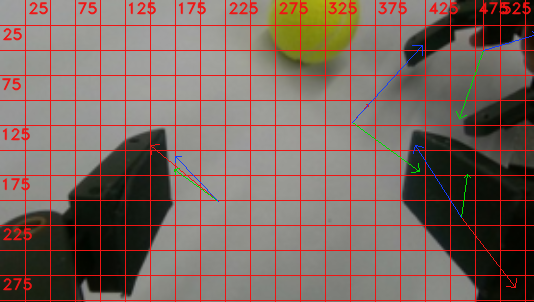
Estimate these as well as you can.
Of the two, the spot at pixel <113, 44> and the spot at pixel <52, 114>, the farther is the spot at pixel <113, 44>.
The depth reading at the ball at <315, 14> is 8.6 in.
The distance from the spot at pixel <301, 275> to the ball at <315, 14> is 6.5 in.
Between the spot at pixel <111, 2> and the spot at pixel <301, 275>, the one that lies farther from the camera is the spot at pixel <111, 2>.
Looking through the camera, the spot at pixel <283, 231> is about 8.0 in away.
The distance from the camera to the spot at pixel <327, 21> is 8.7 in.
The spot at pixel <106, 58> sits 8.4 in from the camera.
